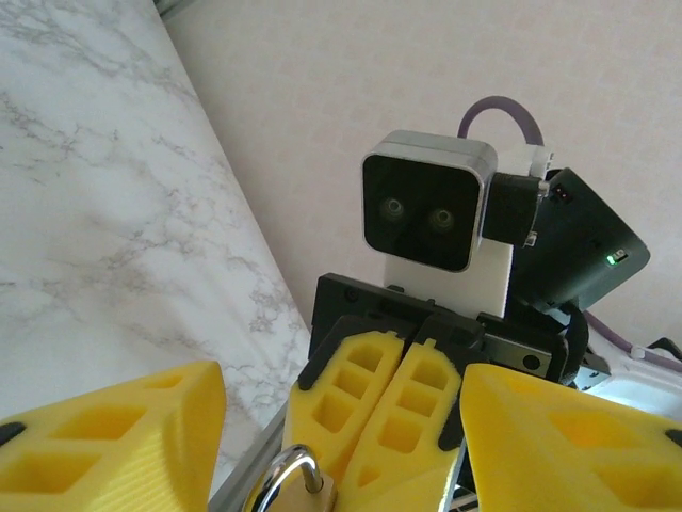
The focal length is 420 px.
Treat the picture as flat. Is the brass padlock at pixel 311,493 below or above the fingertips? Below.
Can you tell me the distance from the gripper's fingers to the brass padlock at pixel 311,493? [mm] 27 millimeters.
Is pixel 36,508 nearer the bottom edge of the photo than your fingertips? Yes.
